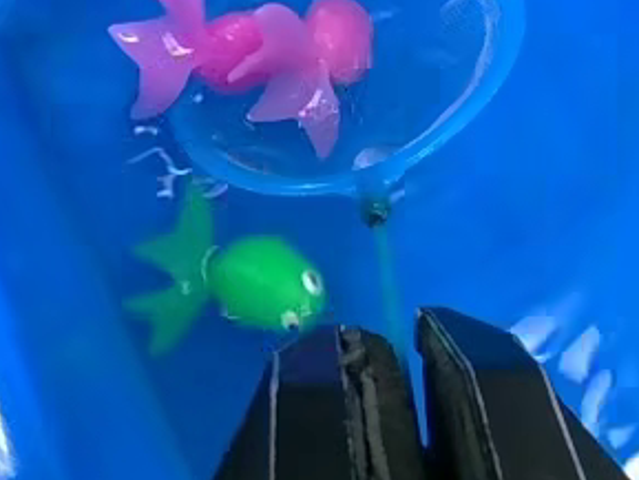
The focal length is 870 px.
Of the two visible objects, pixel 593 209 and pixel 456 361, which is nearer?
pixel 456 361

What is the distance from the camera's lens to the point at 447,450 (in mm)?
70

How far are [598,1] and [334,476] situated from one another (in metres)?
0.157

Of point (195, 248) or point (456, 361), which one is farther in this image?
point (195, 248)

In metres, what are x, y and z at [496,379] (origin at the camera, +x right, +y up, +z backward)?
(0.015, -0.012, -0.073)

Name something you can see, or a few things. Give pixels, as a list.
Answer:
- small blue-rimmed hoop net (436, 51)

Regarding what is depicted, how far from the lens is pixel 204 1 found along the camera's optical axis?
0.191 m

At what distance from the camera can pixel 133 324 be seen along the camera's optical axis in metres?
0.166

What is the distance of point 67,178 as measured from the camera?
179 mm

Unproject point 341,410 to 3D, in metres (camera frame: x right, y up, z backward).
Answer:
(0.002, -0.014, -0.069)

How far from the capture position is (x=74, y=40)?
19.1 centimetres

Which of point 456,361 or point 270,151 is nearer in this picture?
point 456,361

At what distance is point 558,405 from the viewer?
0.231ft

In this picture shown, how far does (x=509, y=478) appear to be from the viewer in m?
0.063

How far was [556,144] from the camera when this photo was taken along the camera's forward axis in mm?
176

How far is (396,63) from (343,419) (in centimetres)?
12.4

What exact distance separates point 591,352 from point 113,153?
103 mm

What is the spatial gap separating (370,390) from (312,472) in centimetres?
1.4
